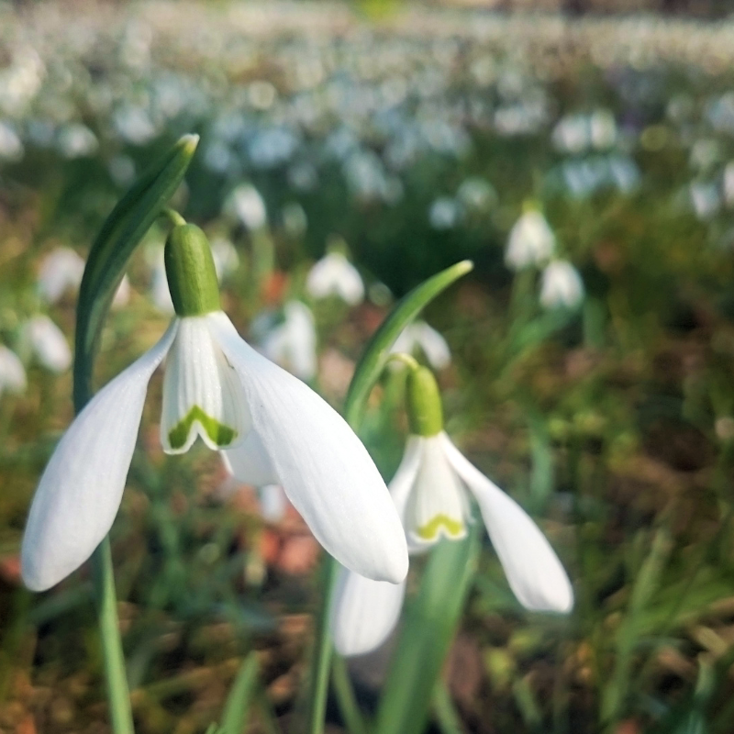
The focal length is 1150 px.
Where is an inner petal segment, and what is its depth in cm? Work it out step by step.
Pixel: (201, 393)
Endpoints: (191, 316), (210, 448)
Size in the image = √((210 − 191)² + (448 − 316)²) = 133 px
Actual size ≈ 1.1 cm
Depth = focal length × actual size / size in the image = 1150 × 1.1 / 133 = 9.5 cm
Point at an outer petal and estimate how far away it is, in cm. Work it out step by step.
Pixel: (319, 464)
Endpoints: (216, 314), (398, 580)
Size in the image = √((398 − 216)² + (580 − 314)²) = 322 px
Actual size ≈ 2.4 cm
Depth = focal length × actual size / size in the image = 1150 × 2.4 / 322 = 8.6 cm
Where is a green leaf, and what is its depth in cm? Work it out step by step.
Pixel: (118, 253)
Endpoints: (74, 405), (184, 135)
Size in the image = √((184 − 74)² + (405 − 135)²) = 292 px
Actual size ≈ 2.3 cm
Depth = focal length × actual size / size in the image = 1150 × 2.3 / 292 = 9.1 cm
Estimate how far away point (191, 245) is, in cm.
9.4
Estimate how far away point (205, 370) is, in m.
0.09
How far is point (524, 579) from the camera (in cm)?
10.6
